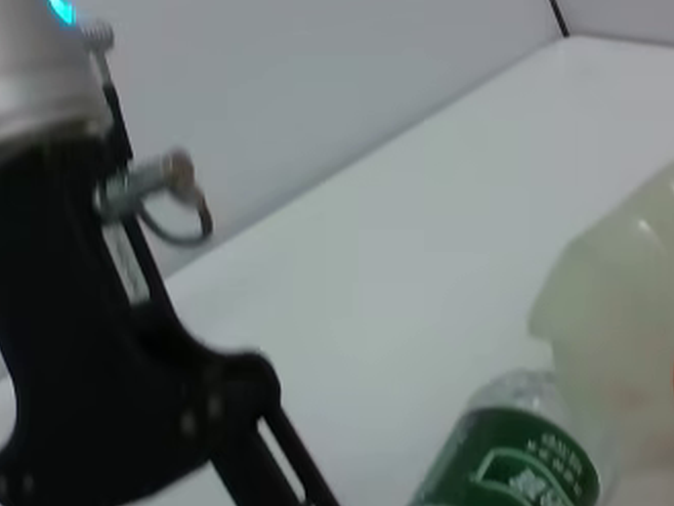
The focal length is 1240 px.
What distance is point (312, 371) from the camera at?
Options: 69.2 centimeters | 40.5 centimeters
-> 69.2 centimeters
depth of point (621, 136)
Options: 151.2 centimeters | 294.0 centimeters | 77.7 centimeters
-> 77.7 centimeters
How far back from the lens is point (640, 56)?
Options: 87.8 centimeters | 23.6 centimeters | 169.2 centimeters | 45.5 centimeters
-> 87.8 centimeters
